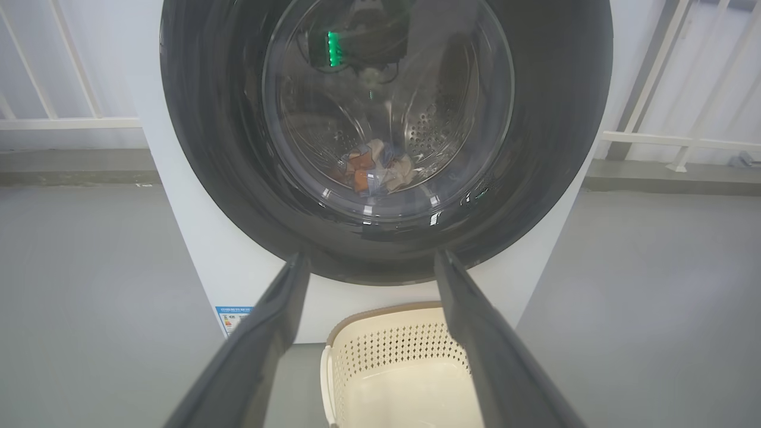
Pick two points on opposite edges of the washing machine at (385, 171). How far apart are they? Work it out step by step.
Real size ≈ 54.5 cm
Edges: (159, 171), (584, 171)
Apparent size = 584 − 159 = 425 px
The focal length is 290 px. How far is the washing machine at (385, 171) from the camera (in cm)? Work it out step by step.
Depth = focal length × real size ÷ apparent size = 290 × 54.5 ÷ 425 = 37.2 cm
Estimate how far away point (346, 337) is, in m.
0.500
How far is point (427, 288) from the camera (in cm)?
52.1
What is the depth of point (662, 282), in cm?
82.6
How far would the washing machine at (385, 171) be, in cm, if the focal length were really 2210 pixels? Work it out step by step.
Depth = focal length × real size ÷ apparent size = 2210 × 54.5 ÷ 425 = 283.4 cm
